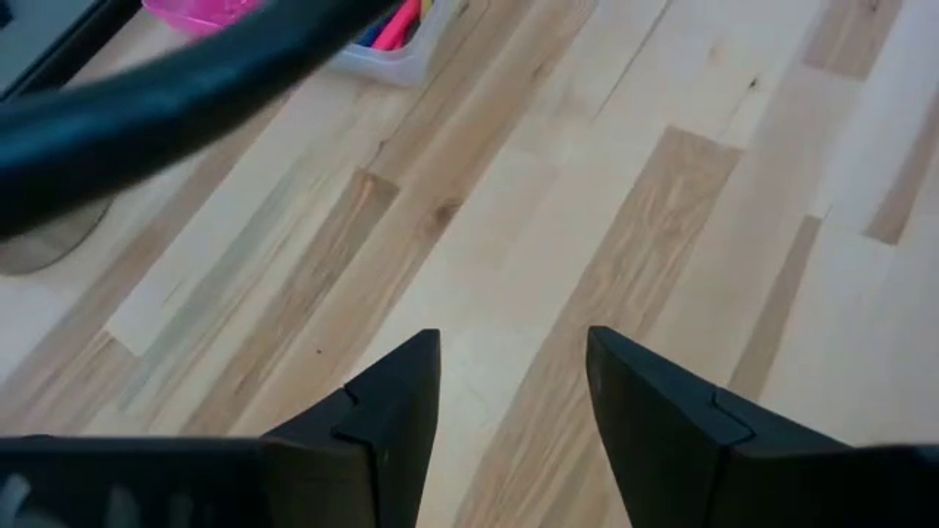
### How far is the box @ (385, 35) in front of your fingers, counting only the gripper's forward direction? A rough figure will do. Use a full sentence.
The approach depth from the fingertips to the box @ (385, 35) is about 11 in.

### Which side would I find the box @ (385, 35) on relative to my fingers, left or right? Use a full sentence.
The side of the gripper that the box @ (385, 35) is on is the left.

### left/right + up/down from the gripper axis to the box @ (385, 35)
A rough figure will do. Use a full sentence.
The alignment correction needed for the box @ (385, 35) in the gripper's own frame is 3 in to the left and 4 in up.

